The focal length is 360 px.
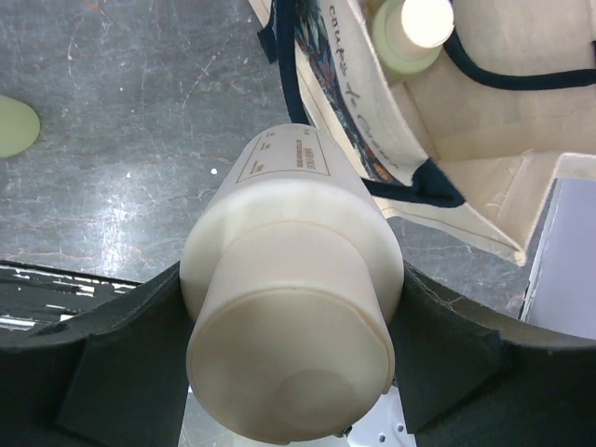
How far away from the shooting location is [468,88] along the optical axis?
355 millimetres

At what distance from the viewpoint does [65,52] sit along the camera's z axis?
39.3 cm

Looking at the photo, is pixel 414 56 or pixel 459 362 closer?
pixel 459 362

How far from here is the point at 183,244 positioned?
440 millimetres

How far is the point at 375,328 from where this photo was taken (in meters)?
0.081

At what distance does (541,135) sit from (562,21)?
8.4 centimetres

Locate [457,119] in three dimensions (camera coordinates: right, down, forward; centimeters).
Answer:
(17.2, -11.3, 38.9)

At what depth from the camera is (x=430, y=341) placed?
0.305 ft

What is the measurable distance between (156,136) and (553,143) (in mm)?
394

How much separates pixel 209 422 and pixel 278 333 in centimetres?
47.1

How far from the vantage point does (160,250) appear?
437mm

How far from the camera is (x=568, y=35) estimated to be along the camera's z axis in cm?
25.8

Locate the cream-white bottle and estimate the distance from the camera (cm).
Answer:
(284,186), 10.6 cm

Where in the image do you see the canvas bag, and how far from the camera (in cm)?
[484, 130], 36.0 cm

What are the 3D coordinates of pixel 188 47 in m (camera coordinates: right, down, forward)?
(-0.125, -0.201, 0.411)

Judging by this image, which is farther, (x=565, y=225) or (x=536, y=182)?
(x=565, y=225)

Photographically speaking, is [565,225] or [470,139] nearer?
[470,139]

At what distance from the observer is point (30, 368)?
0.052 meters

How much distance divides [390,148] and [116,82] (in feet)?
1.080
